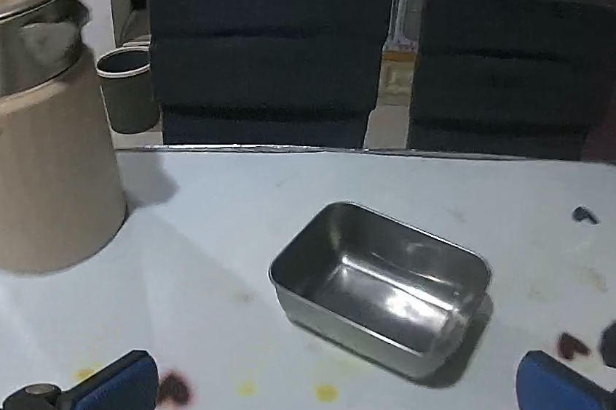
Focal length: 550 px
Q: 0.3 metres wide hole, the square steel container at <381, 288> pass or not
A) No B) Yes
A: B)
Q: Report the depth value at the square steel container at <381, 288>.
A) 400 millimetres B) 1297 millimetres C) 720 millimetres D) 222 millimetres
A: A)
